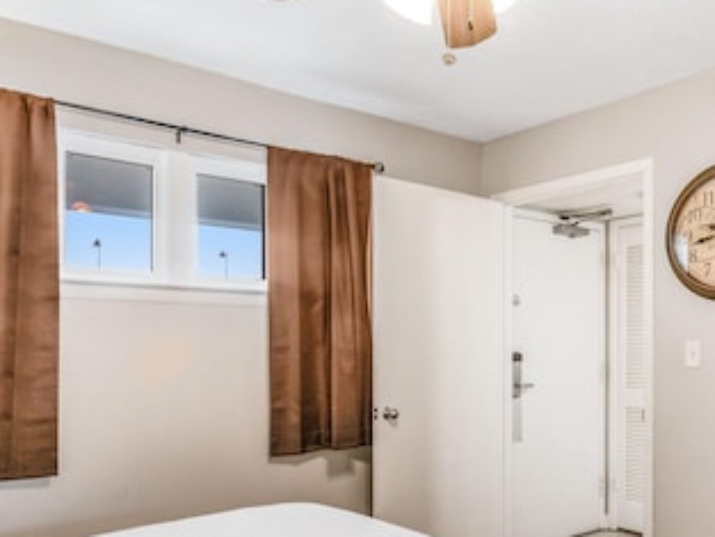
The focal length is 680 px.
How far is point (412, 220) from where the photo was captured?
11.3ft

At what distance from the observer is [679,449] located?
2885 mm

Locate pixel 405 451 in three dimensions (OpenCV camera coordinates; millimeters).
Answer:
(241, 899, 3239)

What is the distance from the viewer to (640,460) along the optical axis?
4.36m

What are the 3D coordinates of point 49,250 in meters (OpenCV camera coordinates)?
(-1.12, -0.05, 2.60)

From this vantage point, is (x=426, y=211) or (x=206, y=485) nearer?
(x=206, y=485)

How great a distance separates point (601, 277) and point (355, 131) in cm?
216

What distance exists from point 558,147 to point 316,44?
148 centimetres

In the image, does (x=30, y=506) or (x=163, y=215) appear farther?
(x=163, y=215)

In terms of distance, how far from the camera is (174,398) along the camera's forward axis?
284 centimetres

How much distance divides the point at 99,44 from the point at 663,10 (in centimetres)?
212

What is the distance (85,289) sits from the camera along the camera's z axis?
8.93ft

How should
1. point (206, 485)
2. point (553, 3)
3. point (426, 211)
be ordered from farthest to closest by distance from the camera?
1. point (426, 211)
2. point (206, 485)
3. point (553, 3)

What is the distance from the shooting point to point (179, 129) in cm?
297

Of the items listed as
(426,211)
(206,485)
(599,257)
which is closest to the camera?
(206,485)

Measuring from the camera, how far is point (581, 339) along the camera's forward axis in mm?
4510

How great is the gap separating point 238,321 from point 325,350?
16.5 inches

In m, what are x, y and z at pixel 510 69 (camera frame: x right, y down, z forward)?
(0.67, -0.84, 3.00)

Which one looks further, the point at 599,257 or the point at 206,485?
the point at 599,257

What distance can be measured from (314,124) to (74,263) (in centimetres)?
129

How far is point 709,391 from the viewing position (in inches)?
111

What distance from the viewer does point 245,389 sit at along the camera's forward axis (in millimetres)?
3010

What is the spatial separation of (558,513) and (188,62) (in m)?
3.40
